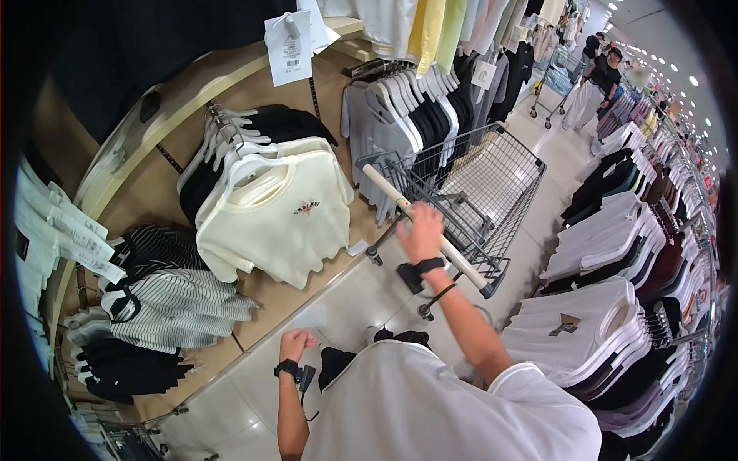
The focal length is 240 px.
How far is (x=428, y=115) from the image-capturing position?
2.507 feet

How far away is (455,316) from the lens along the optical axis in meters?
0.41

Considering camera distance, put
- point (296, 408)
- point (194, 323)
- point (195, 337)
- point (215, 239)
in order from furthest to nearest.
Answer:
point (195, 337)
point (194, 323)
point (215, 239)
point (296, 408)

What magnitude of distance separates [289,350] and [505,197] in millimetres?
1235

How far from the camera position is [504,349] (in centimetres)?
31.6

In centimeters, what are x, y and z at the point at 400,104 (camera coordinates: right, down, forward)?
(8.5, -41.0, 73.1)

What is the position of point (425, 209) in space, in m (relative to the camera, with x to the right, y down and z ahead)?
(0.106, -0.032, 0.493)

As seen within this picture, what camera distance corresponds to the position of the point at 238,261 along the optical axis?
0.65 meters

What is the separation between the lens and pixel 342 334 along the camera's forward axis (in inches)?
51.07

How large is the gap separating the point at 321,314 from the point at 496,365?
1.22 meters

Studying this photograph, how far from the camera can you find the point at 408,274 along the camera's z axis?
480 millimetres

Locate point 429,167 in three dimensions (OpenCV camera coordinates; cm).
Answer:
(22.1, -23.6, 93.5)

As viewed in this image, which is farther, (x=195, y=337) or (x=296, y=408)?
(x=195, y=337)

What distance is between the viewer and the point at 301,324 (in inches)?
52.14

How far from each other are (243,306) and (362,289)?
2.387 ft

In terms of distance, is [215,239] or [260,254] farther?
[260,254]

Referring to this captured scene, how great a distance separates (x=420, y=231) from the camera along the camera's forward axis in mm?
465

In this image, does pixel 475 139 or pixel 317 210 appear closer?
pixel 317 210

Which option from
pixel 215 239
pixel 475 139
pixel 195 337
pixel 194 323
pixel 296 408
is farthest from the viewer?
pixel 475 139

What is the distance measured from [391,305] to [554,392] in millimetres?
1285

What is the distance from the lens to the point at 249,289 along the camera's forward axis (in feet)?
4.22

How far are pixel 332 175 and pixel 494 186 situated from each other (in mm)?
942

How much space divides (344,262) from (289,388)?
100.5cm
